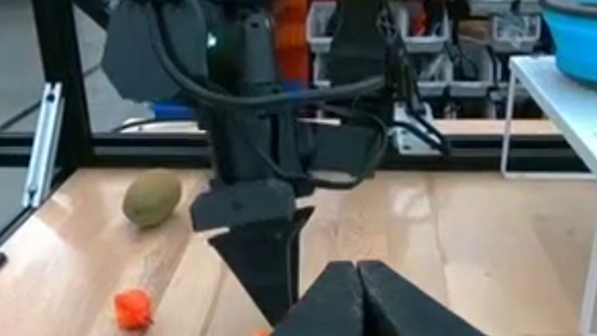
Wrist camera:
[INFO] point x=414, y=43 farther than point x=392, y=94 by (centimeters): 153.2
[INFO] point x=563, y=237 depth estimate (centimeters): 61.5
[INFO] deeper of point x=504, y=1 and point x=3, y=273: point x=504, y=1
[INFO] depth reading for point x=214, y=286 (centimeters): 55.5
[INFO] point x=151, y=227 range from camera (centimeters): 65.6
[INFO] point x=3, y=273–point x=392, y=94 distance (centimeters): 44.0
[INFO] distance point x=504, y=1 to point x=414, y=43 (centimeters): 31.9
